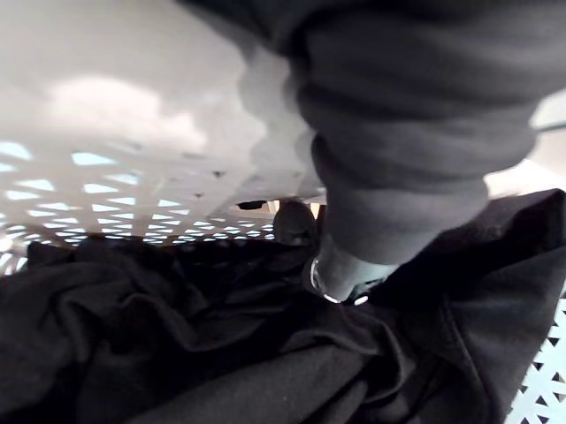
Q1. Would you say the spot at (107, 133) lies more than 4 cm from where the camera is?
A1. Yes.

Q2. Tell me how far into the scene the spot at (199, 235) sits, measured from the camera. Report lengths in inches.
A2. Close to 6.4 in.

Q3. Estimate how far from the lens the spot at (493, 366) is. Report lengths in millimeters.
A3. About 118 mm.

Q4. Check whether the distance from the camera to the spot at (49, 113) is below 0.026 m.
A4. No.

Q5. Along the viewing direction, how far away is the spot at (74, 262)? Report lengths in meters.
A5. Maybe 0.131 m.

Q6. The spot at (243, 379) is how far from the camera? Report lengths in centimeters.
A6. I'd say 10.0 cm.

